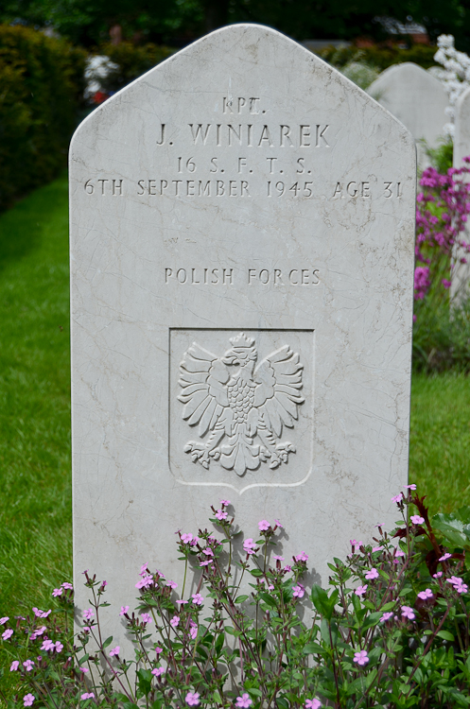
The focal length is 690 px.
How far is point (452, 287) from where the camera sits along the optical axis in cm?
540

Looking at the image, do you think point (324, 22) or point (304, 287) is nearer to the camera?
point (304, 287)

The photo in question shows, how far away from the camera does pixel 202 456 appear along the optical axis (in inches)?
84.1

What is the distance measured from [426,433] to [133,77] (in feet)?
40.8

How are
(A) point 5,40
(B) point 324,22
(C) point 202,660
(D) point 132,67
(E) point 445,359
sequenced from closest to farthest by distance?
(C) point 202,660, (E) point 445,359, (A) point 5,40, (D) point 132,67, (B) point 324,22

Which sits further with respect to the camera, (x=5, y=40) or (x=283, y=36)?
(x=5, y=40)

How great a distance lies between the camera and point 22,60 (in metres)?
8.95

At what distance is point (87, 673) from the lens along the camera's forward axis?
213 centimetres

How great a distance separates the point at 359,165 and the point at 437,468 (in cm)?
200

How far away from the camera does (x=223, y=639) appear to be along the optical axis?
1.97 metres

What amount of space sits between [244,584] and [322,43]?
73.8 feet

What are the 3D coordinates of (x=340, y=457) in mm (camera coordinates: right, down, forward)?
(327, 317, 2135)

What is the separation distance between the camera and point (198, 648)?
196 centimetres

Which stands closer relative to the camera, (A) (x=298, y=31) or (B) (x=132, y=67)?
(B) (x=132, y=67)

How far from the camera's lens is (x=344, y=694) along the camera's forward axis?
1.69 meters

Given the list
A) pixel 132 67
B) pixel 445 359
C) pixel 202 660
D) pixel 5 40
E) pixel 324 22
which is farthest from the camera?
pixel 324 22

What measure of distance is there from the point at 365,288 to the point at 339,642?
3.25 feet

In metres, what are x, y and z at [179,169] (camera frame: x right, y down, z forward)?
(-0.16, -0.54, 2.03)

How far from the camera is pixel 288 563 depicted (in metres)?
2.17

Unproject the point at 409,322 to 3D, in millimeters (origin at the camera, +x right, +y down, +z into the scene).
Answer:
(530, -96, 2092)

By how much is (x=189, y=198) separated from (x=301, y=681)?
4.44ft

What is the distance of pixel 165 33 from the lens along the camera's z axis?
2147 centimetres

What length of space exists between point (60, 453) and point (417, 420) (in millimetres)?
2085
